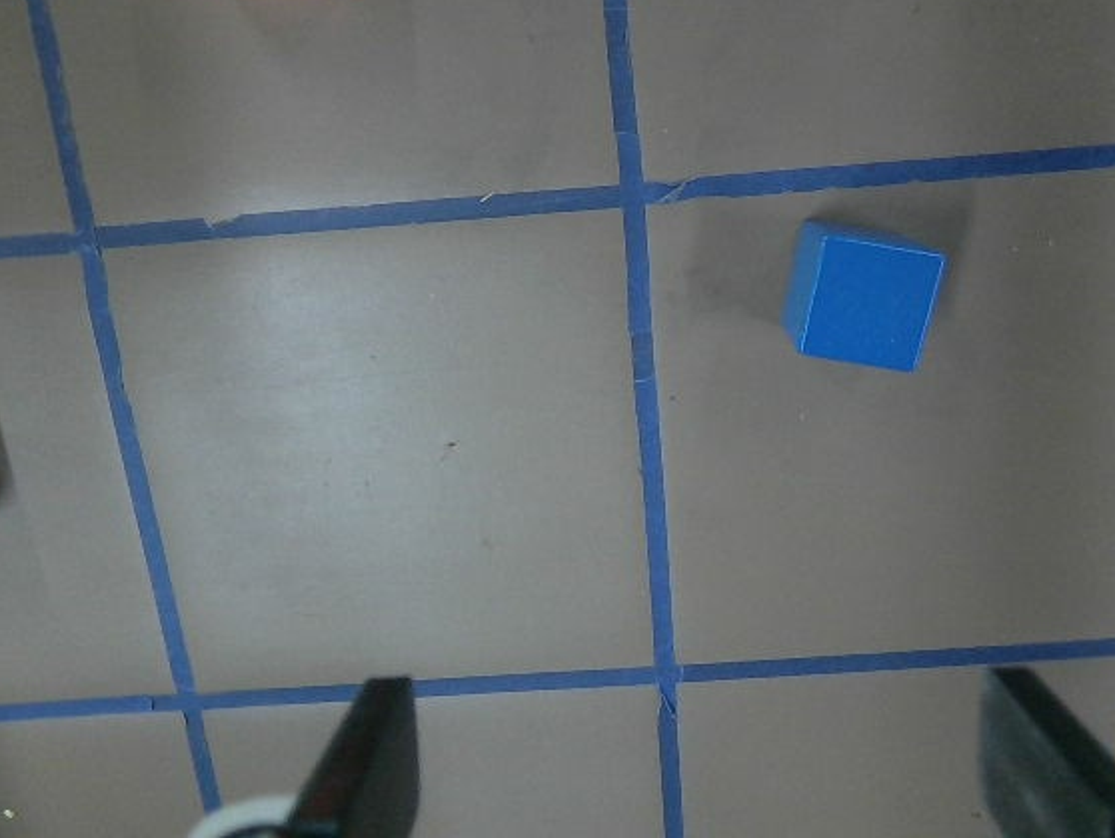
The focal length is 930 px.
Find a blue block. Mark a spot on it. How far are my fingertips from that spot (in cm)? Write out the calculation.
Where the fingertips would meet: at (691, 693), depth ≈ 16.0 cm
Blue block: at (866, 287), depth ≈ 36.3 cm
Forward = object depth − fingertip depth = 36.3 − 16.0 = 20.3 cm
Right of the fingertips ≈ 8.3 cm
Down from the fingertips ≈ -8.5 cm
Distance = √(forward² + right² + down²) = √(20.3² + 8.3² + (-8.5)²) = 23.5 cm
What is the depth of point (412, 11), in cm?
38.7
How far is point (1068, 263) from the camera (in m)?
0.408
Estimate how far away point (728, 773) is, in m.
0.479
